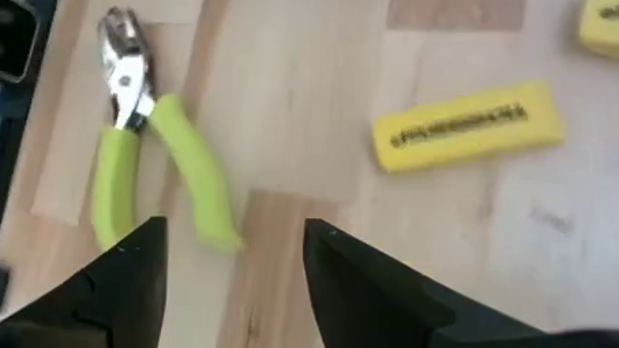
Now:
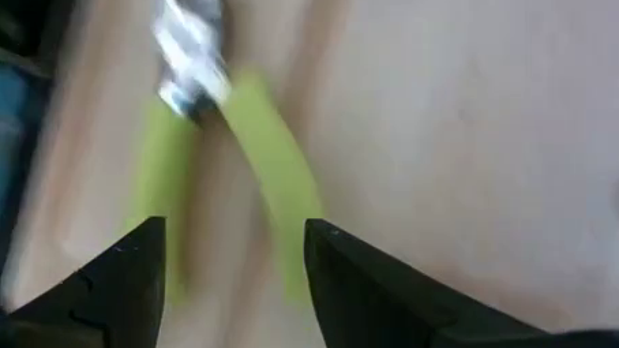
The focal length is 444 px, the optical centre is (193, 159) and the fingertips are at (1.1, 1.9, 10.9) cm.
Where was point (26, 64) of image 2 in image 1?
[14, 80]
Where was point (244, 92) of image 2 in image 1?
[164, 107]
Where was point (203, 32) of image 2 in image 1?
[133, 68]
